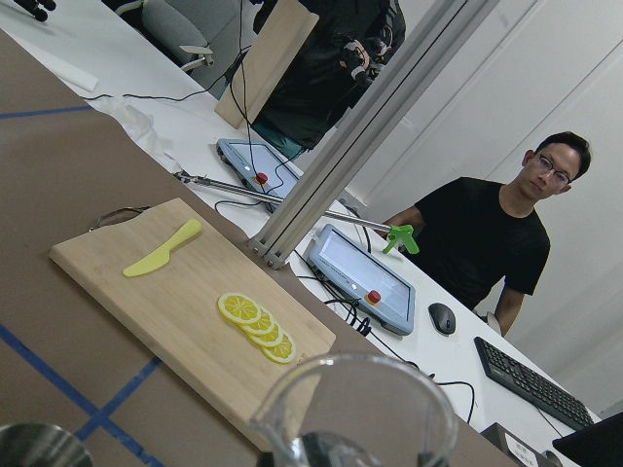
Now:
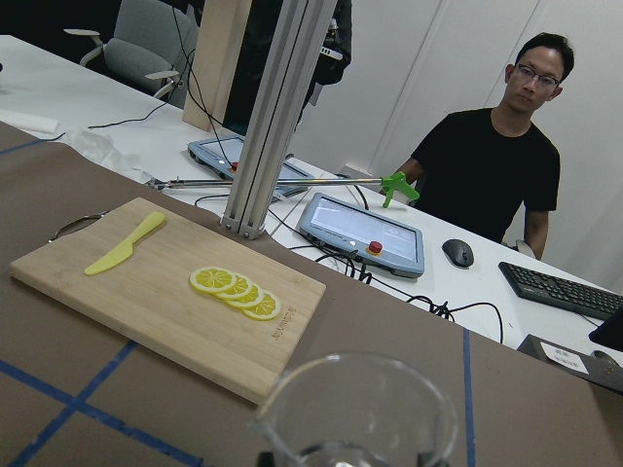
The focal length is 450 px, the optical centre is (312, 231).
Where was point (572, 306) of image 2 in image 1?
[531, 397]
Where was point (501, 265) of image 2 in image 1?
[477, 340]
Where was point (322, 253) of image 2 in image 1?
[326, 291]
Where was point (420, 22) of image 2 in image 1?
[455, 79]
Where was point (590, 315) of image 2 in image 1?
[544, 410]
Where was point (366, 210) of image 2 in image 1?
[369, 253]
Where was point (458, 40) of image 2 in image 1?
[485, 106]
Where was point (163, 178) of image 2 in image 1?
[190, 171]
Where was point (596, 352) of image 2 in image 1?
[547, 452]
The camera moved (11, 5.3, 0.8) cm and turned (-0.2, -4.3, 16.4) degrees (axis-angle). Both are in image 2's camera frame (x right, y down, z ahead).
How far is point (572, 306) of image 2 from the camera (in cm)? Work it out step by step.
In image 1: (531, 397)
Lens distortion: small
With the camera's turn undone = (531, 397) rotated by (0.2, 4.3, -16.4) degrees = (614, 326)
Disparity in x = 614 - 572 = 42 px
Pixels from centre = 614 - 312 = 302 px
Depth = (focal length * move right - pixels from centre * move ahead) / disparity = (450 * 11 - 302 * 0.8) / 42 = (4950 - 241.6) / 42 = 4708.4 / 42 = 112.1 cm
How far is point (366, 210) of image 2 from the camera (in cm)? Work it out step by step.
In image 1: (369, 253)
Lens distortion: small
With the camera's turn undone = (369, 253) rotated by (0.2, 4.3, -16.4) degrees = (407, 230)
Disparity in x = 407 - 366 = 41 px
Pixels from centre = 407 - 312 = 95 px
Depth = (focal length * move right - pixels from centre * move ahead) / disparity = (450 * 11 - 95 * 0.8) / 41 = (4950 - 76) / 41 = 4874 / 41 = 118.9 cm
